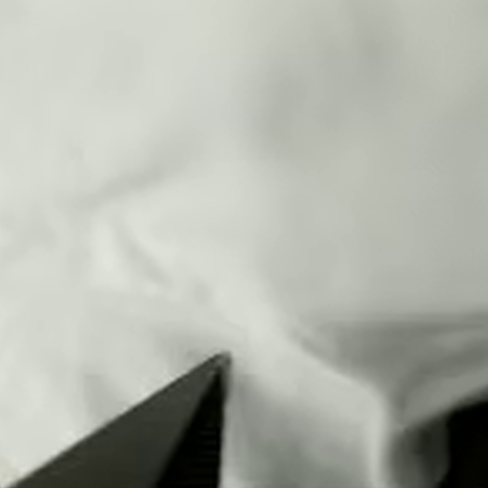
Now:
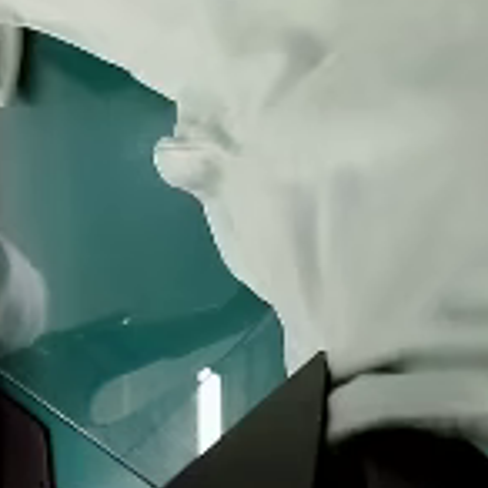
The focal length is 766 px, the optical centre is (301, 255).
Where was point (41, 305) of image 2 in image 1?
out of view
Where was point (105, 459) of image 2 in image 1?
out of view
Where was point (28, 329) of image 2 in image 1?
out of view
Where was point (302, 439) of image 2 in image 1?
on the gripper
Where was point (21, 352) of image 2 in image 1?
out of view
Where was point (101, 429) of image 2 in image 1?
out of view
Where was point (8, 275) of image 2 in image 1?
out of view
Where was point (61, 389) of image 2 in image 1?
out of view
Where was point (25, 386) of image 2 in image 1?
out of view
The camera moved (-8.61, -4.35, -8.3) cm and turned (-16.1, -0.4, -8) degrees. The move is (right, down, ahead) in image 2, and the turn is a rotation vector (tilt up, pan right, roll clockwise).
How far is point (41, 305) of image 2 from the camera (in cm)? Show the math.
In image 1: out of view, so can't triangulate
Estimated depth ≈ 55.5 cm
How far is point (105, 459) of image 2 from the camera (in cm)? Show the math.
In image 1: out of view, so can't triangulate
Estimated depth ≈ 54.6 cm
